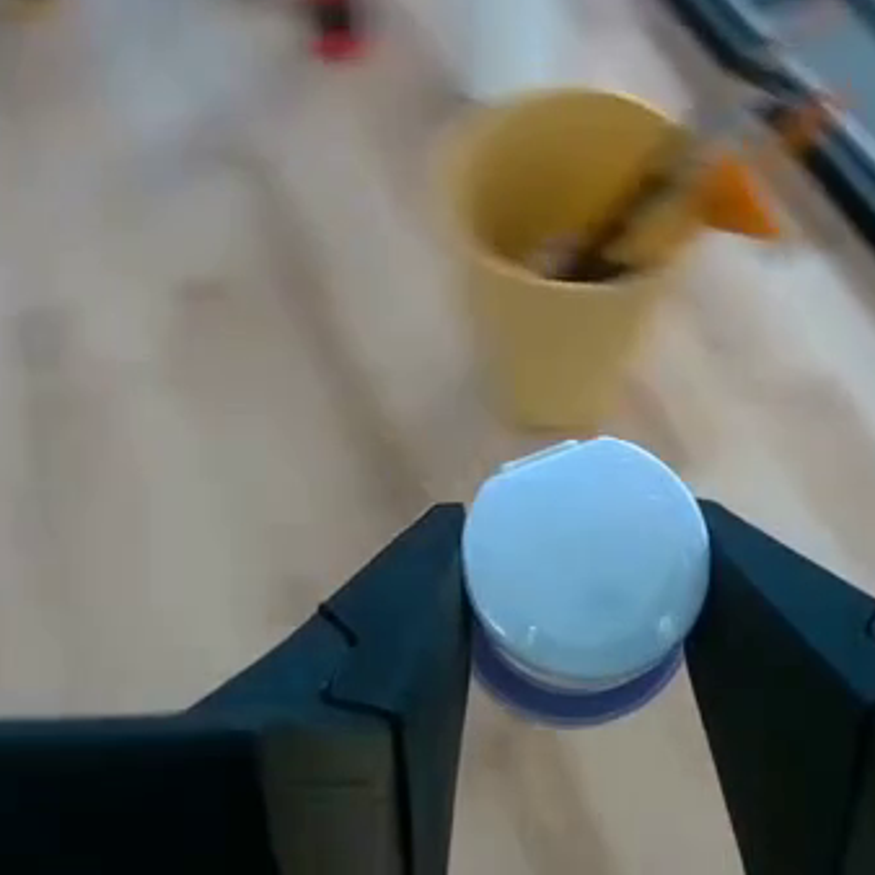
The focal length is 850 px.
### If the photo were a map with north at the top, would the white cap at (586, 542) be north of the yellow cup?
No

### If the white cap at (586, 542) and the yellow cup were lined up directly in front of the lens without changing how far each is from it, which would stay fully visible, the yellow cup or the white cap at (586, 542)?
The white cap

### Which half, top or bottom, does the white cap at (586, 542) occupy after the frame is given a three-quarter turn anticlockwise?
Bottom

